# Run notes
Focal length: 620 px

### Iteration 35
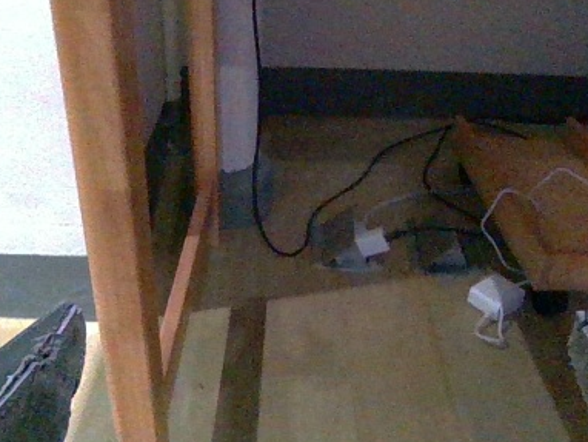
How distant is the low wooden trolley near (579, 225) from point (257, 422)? Estimated: 0.569m.
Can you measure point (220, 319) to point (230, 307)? They're about 0.031m apart.
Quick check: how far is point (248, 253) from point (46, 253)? Best guess: 0.366m.

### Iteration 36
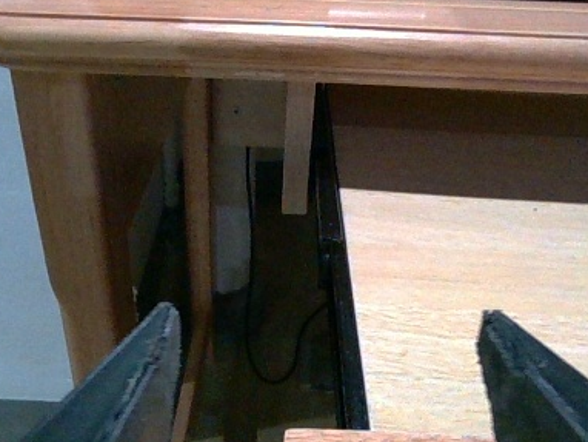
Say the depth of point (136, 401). Close to 0.077m.
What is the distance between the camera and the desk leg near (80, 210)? That's 0.326m.
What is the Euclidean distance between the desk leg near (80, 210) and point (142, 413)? Roughly 0.266m in a straight line.
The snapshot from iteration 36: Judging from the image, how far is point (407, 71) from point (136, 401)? roughly 0.218m

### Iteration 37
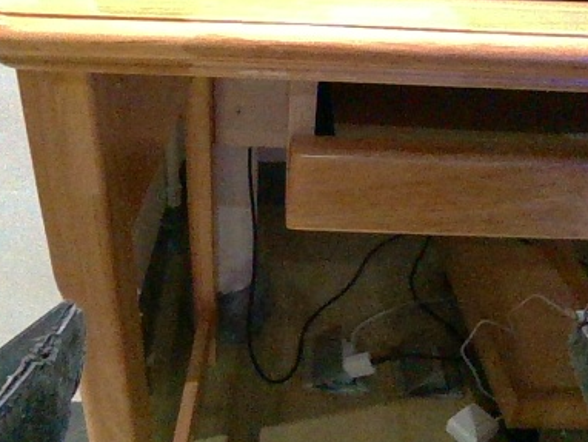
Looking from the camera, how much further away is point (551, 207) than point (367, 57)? Just about 0.054m.
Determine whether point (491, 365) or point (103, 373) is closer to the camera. Pretty sure it's point (103, 373).
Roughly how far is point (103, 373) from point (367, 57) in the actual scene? Roughly 0.272m.
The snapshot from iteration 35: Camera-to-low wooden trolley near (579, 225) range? It's about 0.942m away.
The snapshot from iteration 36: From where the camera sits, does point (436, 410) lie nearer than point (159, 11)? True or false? True.
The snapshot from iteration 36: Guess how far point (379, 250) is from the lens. 0.259m, roughly.
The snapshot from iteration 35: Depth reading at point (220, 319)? The camera is 0.889m from point (220, 319).
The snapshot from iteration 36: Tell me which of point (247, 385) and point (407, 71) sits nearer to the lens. Point (407, 71) sits closer.
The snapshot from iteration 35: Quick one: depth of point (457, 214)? The camera is 1.174m from point (457, 214).
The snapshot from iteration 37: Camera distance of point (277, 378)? About 1.104m.
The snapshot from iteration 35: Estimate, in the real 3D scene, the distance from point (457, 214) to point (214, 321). ~0.535m
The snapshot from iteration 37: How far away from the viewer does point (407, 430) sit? Roughly 1.030m.
